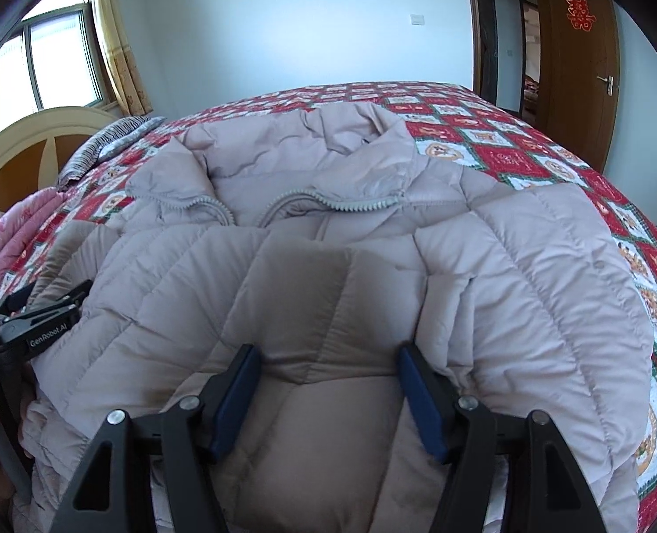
> How far into the scene is the spot at pixel (312, 436), counting from the camera? Tell me briefly.
Its depth is about 0.080m.
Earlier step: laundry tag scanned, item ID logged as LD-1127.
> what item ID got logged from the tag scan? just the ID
LD-1127
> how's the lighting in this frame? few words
Bright daylight, window overexposed
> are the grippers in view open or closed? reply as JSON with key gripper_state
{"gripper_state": "open"}
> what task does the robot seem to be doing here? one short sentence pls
It seems to be handling or folding a puffer jacket on a bed.
